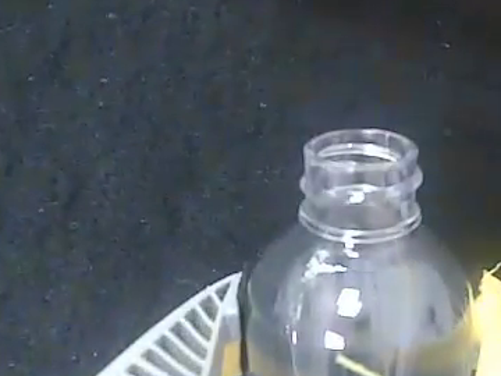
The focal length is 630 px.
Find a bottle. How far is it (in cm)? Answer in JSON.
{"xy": [359, 284], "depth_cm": 10.9}
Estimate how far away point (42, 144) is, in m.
0.177
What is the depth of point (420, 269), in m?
0.113
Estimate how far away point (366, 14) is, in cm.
18.3
